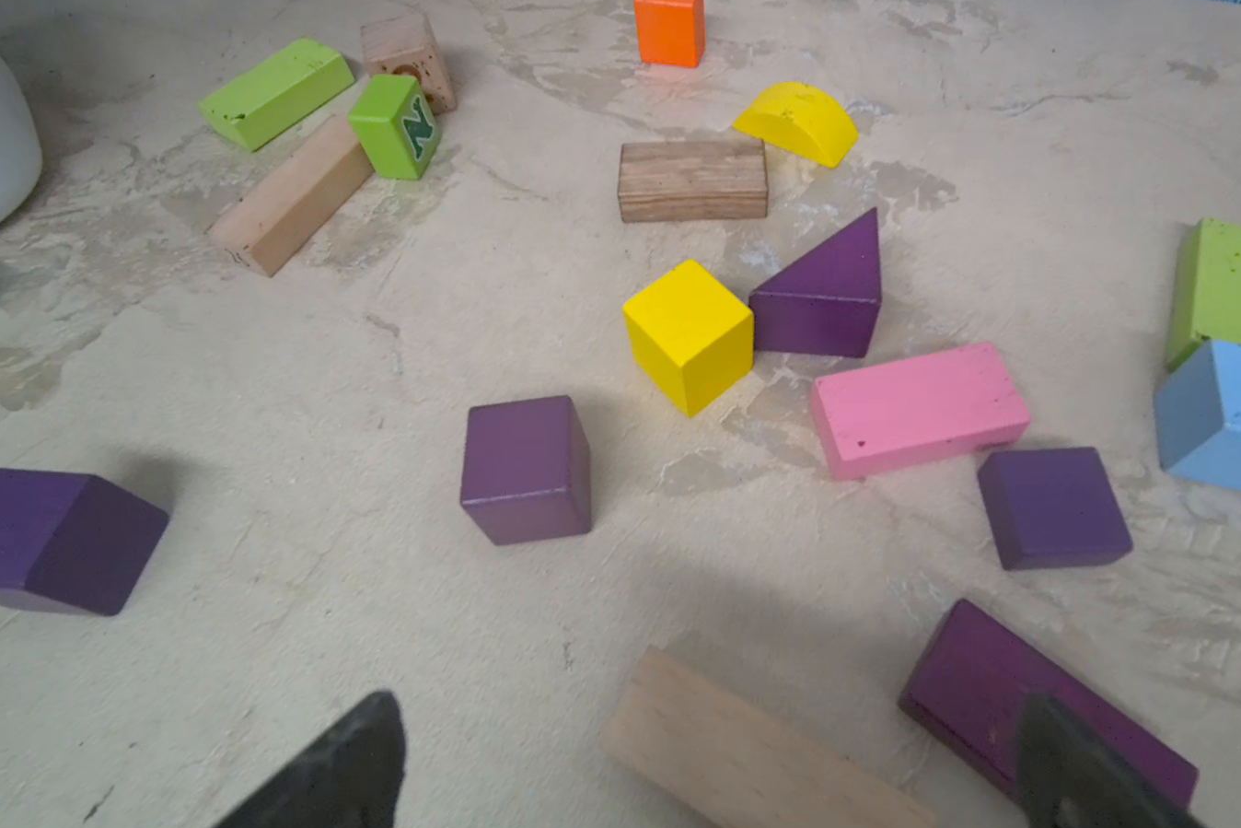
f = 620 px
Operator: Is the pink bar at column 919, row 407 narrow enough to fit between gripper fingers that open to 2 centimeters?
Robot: no
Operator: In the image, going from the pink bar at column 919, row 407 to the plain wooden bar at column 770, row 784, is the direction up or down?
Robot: down
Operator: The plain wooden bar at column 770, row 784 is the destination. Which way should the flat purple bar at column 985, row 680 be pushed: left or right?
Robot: left
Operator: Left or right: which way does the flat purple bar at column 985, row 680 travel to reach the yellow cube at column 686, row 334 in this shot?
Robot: left
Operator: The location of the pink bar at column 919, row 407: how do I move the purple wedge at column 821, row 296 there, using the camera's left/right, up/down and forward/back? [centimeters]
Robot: 2.9 right, 3.3 down, 0.5 back
